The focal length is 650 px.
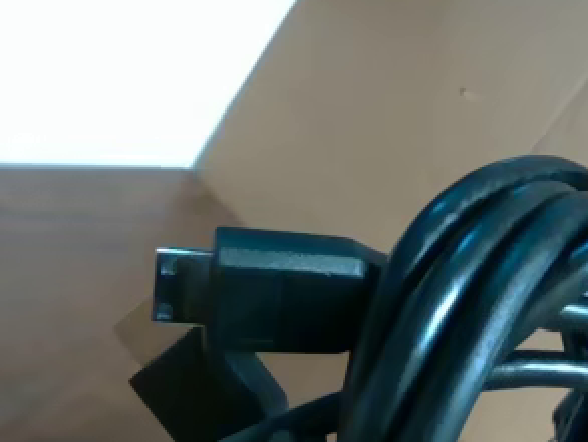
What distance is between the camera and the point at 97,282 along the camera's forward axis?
713 mm

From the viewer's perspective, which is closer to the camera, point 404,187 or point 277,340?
point 277,340

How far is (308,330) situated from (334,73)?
859 mm

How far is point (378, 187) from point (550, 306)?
33.16 inches

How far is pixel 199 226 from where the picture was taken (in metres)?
0.94

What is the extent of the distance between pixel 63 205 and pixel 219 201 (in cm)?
29.1

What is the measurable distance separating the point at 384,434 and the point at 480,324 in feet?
0.06

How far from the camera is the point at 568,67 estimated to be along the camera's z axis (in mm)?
786

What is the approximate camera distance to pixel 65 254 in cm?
72.1

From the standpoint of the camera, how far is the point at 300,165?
97.6 centimetres

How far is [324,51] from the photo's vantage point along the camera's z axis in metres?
0.95

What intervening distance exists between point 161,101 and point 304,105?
0.20 metres

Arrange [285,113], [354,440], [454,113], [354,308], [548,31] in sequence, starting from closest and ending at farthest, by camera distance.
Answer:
[354,440] < [354,308] < [548,31] < [454,113] < [285,113]

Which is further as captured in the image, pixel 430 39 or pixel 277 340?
pixel 430 39

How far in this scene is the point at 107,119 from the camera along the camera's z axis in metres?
0.87

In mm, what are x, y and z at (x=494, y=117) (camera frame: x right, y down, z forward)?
(263, -135, 834)

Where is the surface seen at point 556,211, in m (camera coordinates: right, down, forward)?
(0.036, -0.001, 0.085)

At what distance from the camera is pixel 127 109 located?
877 mm

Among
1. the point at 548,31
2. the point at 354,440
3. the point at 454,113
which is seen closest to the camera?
the point at 354,440

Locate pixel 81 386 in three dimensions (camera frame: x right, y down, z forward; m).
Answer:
(-0.184, 0.145, 0.585)

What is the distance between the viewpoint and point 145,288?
754mm

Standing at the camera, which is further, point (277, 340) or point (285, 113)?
point (285, 113)
